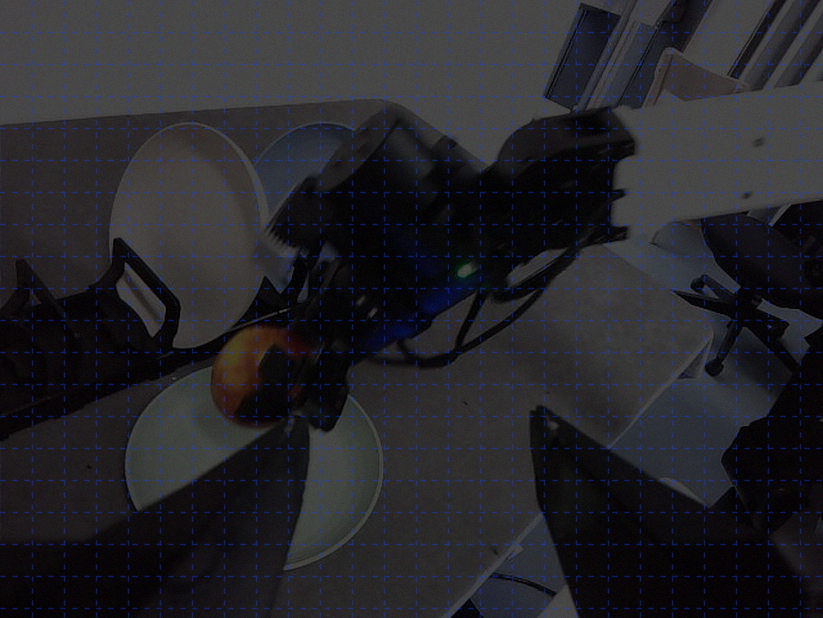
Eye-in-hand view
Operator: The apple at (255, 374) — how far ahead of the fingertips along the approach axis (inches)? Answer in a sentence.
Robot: Looking down the gripper's axis, the fingertips are behind the apple at (255, 374) by 7.0 inches.
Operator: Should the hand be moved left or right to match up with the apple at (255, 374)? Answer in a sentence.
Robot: To center on the apple at (255, 374), the arm must translate left.
